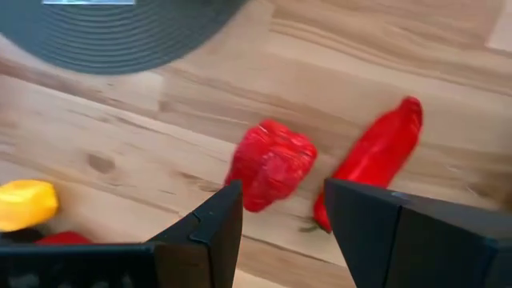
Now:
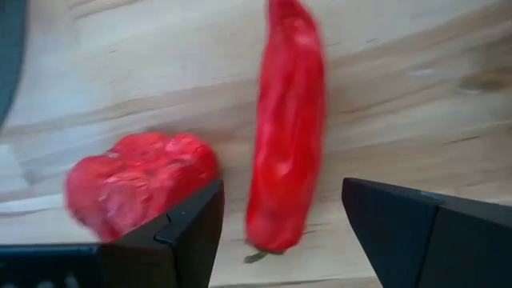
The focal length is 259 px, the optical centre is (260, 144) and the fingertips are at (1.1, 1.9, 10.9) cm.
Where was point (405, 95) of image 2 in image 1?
[437, 177]
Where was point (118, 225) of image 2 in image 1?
[269, 176]
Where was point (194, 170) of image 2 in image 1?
[310, 163]
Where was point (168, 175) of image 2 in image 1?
[305, 161]
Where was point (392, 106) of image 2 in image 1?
[426, 179]
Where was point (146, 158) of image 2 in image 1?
[286, 143]
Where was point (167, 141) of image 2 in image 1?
[292, 135]
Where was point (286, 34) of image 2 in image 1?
[405, 119]
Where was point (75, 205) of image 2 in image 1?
[243, 153]
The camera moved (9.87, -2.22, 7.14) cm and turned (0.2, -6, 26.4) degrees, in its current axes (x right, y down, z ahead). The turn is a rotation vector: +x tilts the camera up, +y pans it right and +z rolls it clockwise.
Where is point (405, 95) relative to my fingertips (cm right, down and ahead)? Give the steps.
In image 1: (437, 177)
Lens distortion: small
Without the rotation = (437, 177) rotated by (-0.2, 6, -26.4) degrees = (475, 85)
Parallax in x = 475 − 405 = 70 px
Pixels from centre = 475 − 260 = 215 px
Depth = (focal length × move right − pixels from centre × move ahead) / parallax = (259 × 9.87 − 215 × 7.14) / 70 = (2556.33 − 1535.1) / 70 = 1021.23 / 70 = 14.6 cm
Right of the camera = (x − centre x) × depth / focal length = (405 − 260) × 14.6 / 259 = 8.2 cm
Down from the camera = (y − centre y) × depth / focal length = (95 − 144) × 14.6 / 259 = -2.8 cm
From the fingertips = (right, down, depth) − fingertips = (8.2, -2.8, 14.6) − (1.1, 1.9, 10.9) = (7.1, -4.7, 3.7) cm
Between the fingers? no
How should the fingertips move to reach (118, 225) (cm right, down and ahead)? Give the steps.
In image 1: (269, 176)
Lens distortion: small
Without the rotation = (269, 176) rotated by (-0.2, 6, -26.4) degrees = (309, 164)
Parallax in x = 309 − 118 = 191 px
Pixels from centre = 309 − 260 = 49 px
Depth = (focal length × move right − pixels from centre × move ahead) / parallax = (259 × 9.87 − 49 × 7.14) / 191 = (2556.33 − 349.86) / 191 = 2206.47 / 191 = 11.6 cm
Right of the camera = (x − centre x) × depth / focal length = (118 − 260) × 11.6 / 259 = -6.4 cm
Down from the camera = (y − centre y) × depth / focal length = (225 − 144) × 11.6 / 259 = 3.6 cm
From the fingertips = (right, down, depth) − fingertips = (-6.4, 3.6, 11.6) − (1.1, 1.9, 10.9) = (-7.5, 1.7, 0.7) cm
Between the fingers? no
